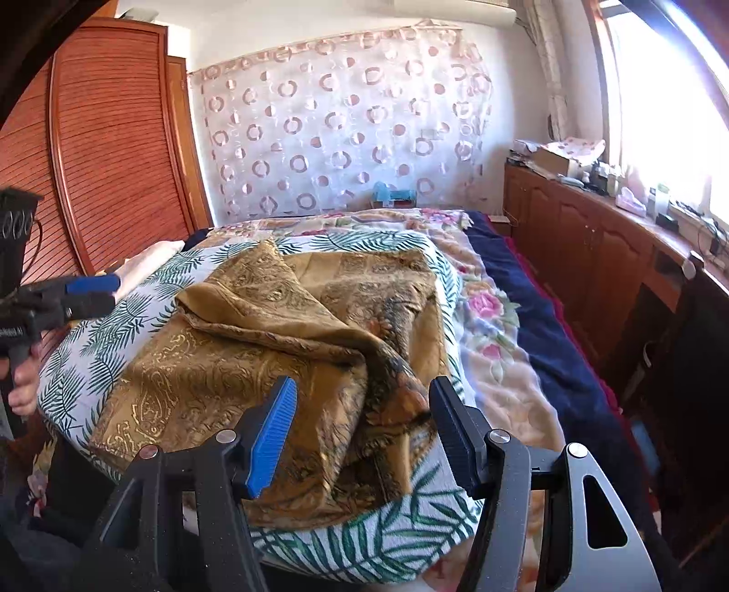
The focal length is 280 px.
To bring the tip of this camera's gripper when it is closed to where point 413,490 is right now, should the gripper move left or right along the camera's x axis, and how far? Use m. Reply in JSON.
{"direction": "right", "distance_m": 0.026}

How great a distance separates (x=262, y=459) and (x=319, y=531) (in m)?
0.083

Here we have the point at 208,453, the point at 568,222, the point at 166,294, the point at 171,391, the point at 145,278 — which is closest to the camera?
the point at 208,453

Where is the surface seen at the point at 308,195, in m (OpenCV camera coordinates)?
(-0.413, -0.890, 2.017)

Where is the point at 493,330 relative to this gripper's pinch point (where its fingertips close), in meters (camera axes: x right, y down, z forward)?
(0.305, 0.010, 0.482)

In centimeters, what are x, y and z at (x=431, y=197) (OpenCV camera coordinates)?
(51.6, -85.1, 195.3)

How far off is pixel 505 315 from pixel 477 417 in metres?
0.658

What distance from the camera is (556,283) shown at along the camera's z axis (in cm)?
131.7

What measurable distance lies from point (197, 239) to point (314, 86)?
137.3 centimetres

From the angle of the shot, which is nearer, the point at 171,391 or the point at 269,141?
the point at 171,391

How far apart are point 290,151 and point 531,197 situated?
1.730m

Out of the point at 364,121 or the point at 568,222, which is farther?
the point at 364,121

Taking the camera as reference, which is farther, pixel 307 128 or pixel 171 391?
pixel 307 128

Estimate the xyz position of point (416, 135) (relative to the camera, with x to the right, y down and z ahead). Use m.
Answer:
(0.384, -1.257, 1.708)

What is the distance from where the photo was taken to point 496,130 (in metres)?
1.605

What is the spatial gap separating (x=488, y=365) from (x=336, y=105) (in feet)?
6.421

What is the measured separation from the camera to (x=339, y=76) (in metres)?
1.475

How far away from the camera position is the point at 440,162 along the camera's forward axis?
5.902ft

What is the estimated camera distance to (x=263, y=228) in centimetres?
132.0

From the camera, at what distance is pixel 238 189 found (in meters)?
2.004

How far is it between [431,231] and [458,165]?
1.075m

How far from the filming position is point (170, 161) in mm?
996

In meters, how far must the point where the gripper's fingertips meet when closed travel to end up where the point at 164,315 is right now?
0.300

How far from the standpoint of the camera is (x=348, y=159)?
72.96 inches

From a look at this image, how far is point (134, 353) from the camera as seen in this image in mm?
232

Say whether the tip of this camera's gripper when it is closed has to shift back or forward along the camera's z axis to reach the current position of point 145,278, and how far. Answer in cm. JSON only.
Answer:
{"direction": "forward", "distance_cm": 29.5}

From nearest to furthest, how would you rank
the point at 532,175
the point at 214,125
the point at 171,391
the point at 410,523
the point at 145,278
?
the point at 410,523, the point at 171,391, the point at 145,278, the point at 532,175, the point at 214,125
